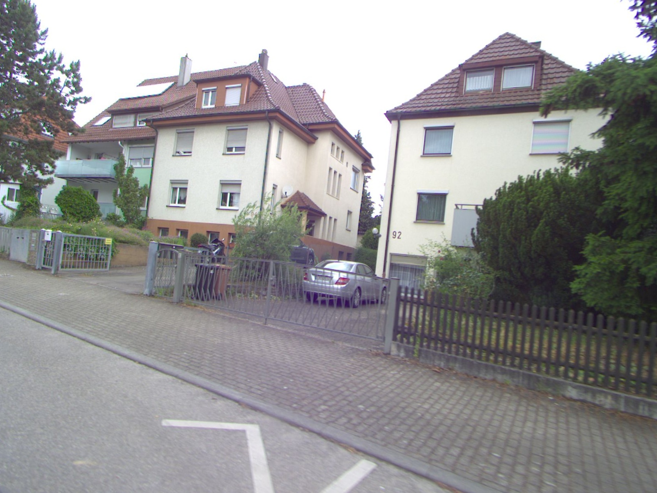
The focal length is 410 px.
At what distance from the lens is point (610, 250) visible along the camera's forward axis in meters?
7.28

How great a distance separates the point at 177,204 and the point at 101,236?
9443mm

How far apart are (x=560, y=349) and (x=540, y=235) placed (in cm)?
256

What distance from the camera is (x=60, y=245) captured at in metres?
11.7

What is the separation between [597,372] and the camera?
219 inches

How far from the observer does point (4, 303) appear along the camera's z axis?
725 cm

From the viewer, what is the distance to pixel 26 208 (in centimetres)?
1833

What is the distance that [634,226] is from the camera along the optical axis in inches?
300

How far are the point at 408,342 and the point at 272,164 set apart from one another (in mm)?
15734

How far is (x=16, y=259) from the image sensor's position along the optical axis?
12721 mm

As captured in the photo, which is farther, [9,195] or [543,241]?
[9,195]

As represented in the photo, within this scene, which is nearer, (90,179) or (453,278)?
(453,278)

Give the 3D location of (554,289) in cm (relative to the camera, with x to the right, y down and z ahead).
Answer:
(496, 92, 917)

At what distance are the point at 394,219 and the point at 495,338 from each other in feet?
35.5

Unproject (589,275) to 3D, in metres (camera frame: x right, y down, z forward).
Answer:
(5.26, 0.58, 8.50)

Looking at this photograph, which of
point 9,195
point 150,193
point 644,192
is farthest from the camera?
point 150,193

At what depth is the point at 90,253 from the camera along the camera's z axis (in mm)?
12805

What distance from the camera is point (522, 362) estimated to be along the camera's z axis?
5968 millimetres

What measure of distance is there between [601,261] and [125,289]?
10449 mm

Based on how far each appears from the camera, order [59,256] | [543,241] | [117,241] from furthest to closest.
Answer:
[117,241] > [59,256] > [543,241]

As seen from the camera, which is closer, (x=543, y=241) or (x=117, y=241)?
(x=543, y=241)

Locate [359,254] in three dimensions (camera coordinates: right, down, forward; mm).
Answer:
(1685, 460, 22765)

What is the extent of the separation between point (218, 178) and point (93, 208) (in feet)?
21.9
